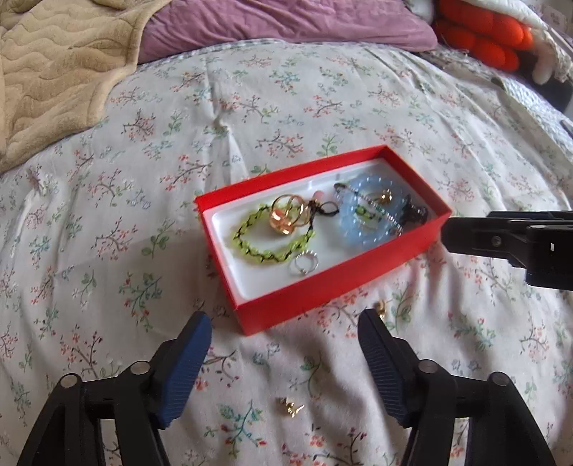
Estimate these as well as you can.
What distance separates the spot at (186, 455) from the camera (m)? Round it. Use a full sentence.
The camera is separated from the spot at (186, 455) by 0.13 m.
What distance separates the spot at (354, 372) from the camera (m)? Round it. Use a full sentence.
The camera is separated from the spot at (354, 372) by 0.17 m.
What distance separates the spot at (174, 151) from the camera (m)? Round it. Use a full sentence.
The camera is separated from the spot at (174, 151) by 0.29 m.
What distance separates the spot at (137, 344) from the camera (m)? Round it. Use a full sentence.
The camera is separated from the spot at (137, 344) by 0.17 m.
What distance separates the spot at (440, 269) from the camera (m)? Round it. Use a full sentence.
The camera is separated from the spot at (440, 269) by 0.21 m.
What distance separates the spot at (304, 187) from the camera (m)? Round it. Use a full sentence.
The camera is separated from the spot at (304, 187) by 0.21 m.
